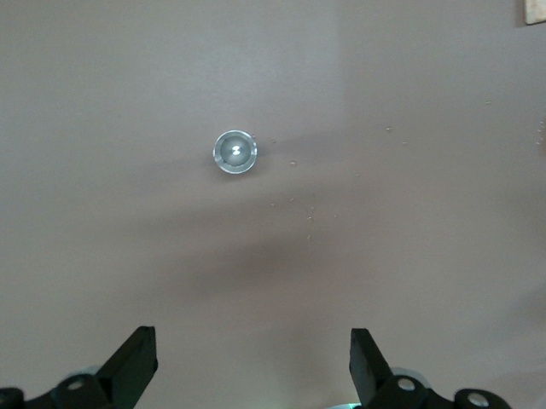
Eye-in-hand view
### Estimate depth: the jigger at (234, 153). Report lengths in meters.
It's 0.471 m away.

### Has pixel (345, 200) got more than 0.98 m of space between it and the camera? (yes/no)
no

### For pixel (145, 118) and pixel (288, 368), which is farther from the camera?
Farther: pixel (288, 368)

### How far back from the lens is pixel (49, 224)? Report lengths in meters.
I'd say 0.474 m.

